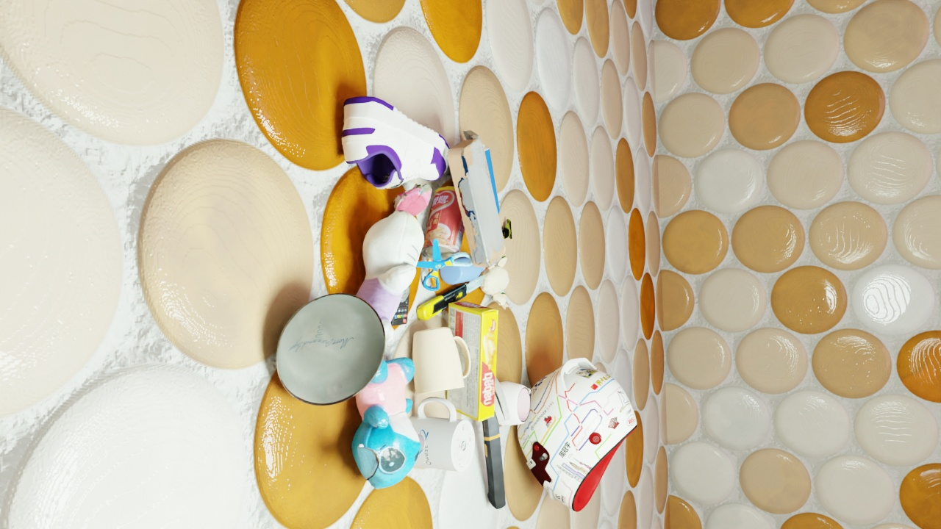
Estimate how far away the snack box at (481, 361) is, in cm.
121.1
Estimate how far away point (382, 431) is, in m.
0.934
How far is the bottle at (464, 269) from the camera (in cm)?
128.1
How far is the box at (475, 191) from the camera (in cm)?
117.1
